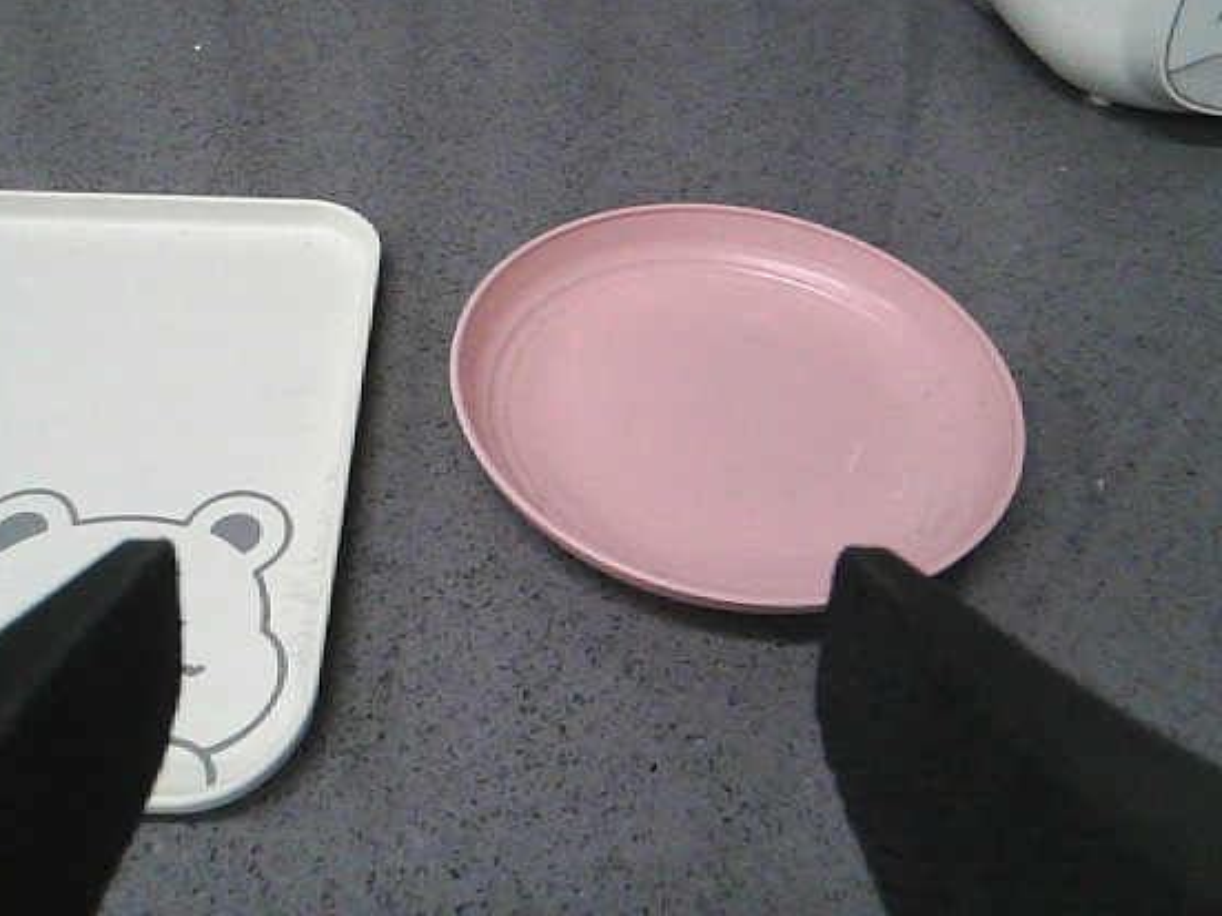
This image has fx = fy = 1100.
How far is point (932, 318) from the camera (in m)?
0.425
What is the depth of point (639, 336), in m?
0.435
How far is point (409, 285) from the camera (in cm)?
46.6
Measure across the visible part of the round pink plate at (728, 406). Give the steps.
Physical size ≈ 19.5 cm
Edges: (454, 338), (1016, 478)
Size in pixels = √((1016 - 454)² + (478 - 338)²) = 579 px
